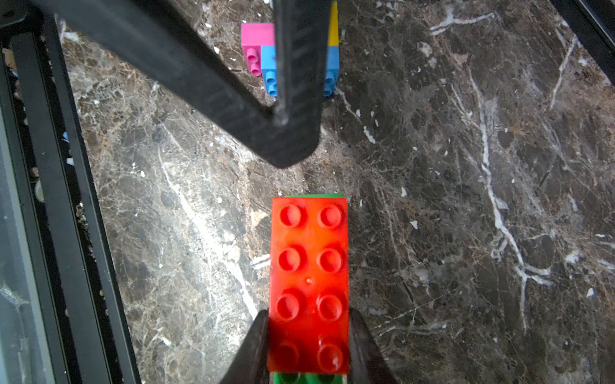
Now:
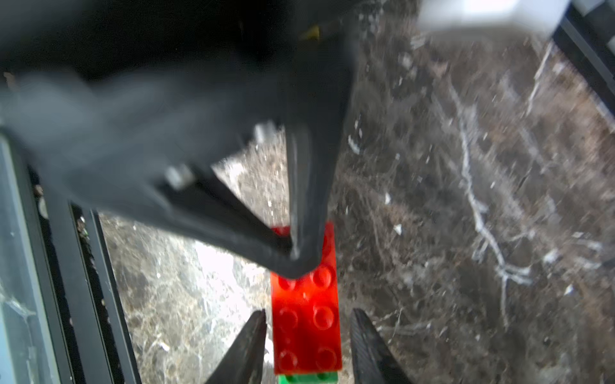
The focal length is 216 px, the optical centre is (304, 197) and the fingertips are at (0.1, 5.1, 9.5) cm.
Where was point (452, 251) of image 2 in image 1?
[470, 248]
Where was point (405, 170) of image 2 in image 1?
[423, 163]
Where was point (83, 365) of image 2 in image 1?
[78, 358]
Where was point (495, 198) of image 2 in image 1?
[515, 194]
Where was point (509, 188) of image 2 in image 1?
[530, 185]
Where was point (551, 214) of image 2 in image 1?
[573, 213]
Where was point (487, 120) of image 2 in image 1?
[509, 113]
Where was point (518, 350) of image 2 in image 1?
[537, 354]
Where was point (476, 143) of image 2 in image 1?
[497, 136]
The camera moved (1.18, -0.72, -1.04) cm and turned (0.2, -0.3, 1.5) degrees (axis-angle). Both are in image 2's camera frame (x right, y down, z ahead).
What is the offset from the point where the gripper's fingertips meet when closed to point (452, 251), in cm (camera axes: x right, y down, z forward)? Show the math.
In image 1: (470, 248)
Lens distortion: small
Without the rotation = (470, 248) rotated by (-0.2, 0.3, -1.5) degrees = (473, 245)
Parallax in x = 473 - 452 = 21 px
Pixels from centre = 473 - 304 = 169 px
Depth = (focal length * move right - pixels from centre * move ahead) / parallax = (216 * 1.18 - 169 * (-1.04)) / 21 = (254.88 - (-175.76)) / 21 = 430.64 / 21 = 20.5 cm
Right of the camera ≈ 14.1 cm
Down from the camera ≈ 4.8 cm
From the fingertips = (right, down, depth) - fingertips = (14.1, 4.8, 20.5) - (0.1, 5.1, 9.5) = (14.0, -0.3, 11.0) cm
Would closing now pinch that exact spot? no
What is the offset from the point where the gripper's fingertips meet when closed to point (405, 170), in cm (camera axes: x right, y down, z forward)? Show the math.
In image 1: (423, 163)
Lens distortion: small
Without the rotation = (423, 163) rotated by (-0.2, 0.3, -1.5) degrees = (423, 161)
Parallax in x = 423 - 405 = 18 px
Pixels from centre = 423 - 304 = 119 px
Depth = (focal length * move right - pixels from centre * move ahead) / parallax = (216 * 1.18 - 119 * (-1.04)) / 18 = (254.88 - (-123.76)) / 18 = 378.64 / 18 = 21.0 cm
Right of the camera ≈ 9.9 cm
Down from the camera ≈ -2.4 cm
From the fingertips = (right, down, depth) - fingertips = (9.9, -2.4, 21.0) - (0.1, 5.1, 9.5) = (9.8, -7.5, 11.5) cm
Would closing now pinch that exact spot? no
